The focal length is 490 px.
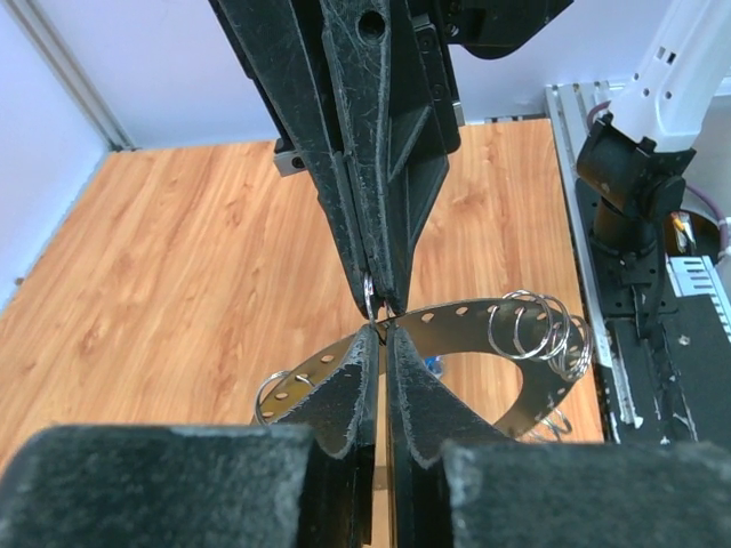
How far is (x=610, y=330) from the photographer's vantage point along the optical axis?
0.470 m

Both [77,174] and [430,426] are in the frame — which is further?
[77,174]

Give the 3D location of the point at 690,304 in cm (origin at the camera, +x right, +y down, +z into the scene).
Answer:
(31.6, 2.9, 46.2)

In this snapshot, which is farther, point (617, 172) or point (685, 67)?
point (617, 172)

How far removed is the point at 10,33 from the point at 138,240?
34.1 cm

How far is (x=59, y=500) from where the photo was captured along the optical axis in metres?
0.032

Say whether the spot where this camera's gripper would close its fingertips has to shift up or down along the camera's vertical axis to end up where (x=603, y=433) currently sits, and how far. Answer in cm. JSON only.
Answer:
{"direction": "down", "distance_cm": 11.8}

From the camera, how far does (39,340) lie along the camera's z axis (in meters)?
0.608

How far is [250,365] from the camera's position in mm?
525

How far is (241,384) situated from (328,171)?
412 millimetres

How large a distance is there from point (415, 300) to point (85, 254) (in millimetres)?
470

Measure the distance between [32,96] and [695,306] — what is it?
894 millimetres

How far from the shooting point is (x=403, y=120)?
17.2 centimetres

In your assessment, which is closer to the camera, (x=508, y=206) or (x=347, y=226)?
(x=347, y=226)

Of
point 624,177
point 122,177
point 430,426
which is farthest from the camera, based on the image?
point 122,177

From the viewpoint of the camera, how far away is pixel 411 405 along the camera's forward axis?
88 mm

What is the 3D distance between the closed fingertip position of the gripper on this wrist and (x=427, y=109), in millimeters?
84

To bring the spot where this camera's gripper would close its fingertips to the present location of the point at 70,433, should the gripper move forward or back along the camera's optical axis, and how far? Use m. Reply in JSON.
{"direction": "back", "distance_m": 0.113}

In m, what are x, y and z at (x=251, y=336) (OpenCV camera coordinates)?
(-0.124, 0.069, 0.549)

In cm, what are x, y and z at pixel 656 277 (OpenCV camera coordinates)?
(29.2, 0.4, 48.0)

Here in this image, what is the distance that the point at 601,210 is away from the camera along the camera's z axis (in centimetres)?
49.0

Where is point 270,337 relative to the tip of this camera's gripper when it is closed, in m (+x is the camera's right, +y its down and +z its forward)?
(-0.109, 0.050, 0.395)

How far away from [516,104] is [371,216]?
27.79 inches

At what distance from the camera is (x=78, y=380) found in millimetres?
559

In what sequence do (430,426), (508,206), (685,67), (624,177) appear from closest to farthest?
(430,426) → (685,67) → (624,177) → (508,206)

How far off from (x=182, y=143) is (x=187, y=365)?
499 millimetres

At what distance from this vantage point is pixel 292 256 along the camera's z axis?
0.613 m
